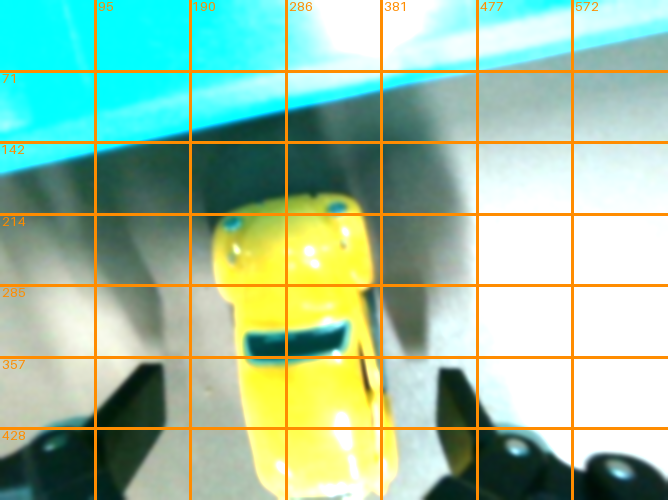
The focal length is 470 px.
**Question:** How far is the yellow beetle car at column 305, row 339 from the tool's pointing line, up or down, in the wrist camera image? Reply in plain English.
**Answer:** Viewed through the wrist-mounted camera, the yellow beetle car at column 305, row 339 is displaced vertically from the gripper's boresight by 1.2 inches up.

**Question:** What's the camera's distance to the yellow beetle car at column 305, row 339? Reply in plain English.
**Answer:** In camera coordinates, the yellow beetle car at column 305, row 339 has a depth of 5.1 inches.

